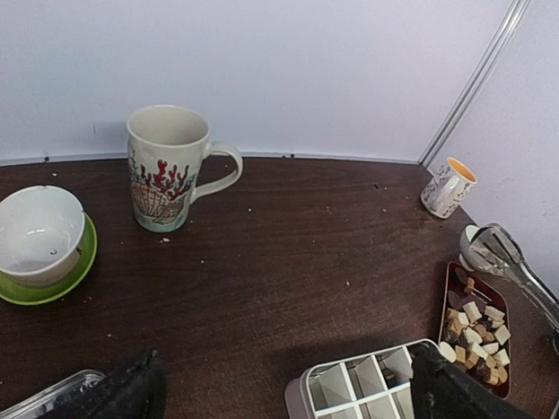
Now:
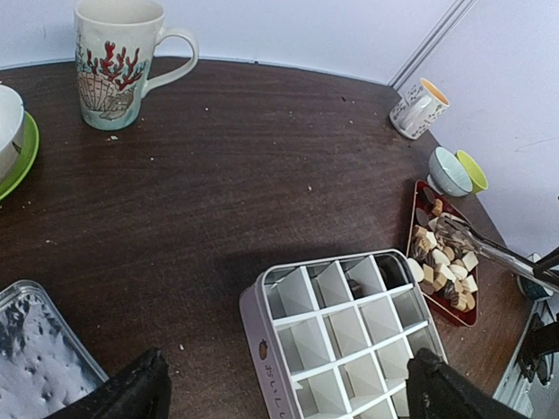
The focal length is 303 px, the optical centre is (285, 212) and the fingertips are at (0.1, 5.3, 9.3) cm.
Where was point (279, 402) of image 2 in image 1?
out of view
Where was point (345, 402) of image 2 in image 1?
out of view
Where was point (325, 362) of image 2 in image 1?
out of view
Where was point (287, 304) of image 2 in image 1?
[328, 395]
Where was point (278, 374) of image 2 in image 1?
out of view
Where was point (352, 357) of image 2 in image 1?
out of view
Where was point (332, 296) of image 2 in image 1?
[369, 385]
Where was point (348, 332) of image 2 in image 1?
[383, 416]
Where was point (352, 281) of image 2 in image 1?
[387, 369]
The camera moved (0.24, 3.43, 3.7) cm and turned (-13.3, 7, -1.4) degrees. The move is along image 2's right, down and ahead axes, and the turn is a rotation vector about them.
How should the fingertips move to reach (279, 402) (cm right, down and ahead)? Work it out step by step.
Same point in image 1: out of view, so can't triangulate
Estimated depth ~ 20.5 cm
Right of the camera ~ -0.5 cm
Down from the camera ~ 14.9 cm
Offset = (right, down, depth) - fingertips = (-0.5, 14.9, 20.5) - (0.1, 5.3, 9.3) = (-0.6, 9.6, 11.2) cm
Is that point where the fingertips would close? no
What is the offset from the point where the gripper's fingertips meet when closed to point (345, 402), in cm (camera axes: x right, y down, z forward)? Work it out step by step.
Same point in image 1: out of view, so can't triangulate
Estimated depth ~ 20.4 cm
Right of the camera ~ 4.7 cm
Down from the camera ~ 15.0 cm
Offset = (right, down, depth) - fingertips = (4.7, 15.0, 20.4) - (0.1, 5.3, 9.3) = (4.6, 9.7, 11.1) cm
Is that point where the fingertips would close? no
